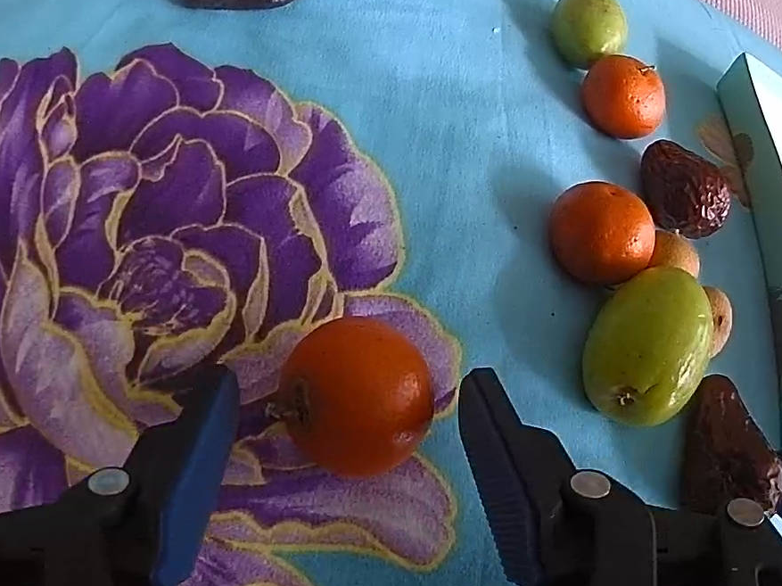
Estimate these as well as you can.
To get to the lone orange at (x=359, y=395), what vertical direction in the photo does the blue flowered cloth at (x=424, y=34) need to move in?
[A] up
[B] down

[B] down

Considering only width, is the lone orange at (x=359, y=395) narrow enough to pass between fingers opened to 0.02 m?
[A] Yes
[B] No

[B] No

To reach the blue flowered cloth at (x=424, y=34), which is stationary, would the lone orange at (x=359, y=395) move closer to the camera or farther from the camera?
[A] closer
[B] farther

[B] farther

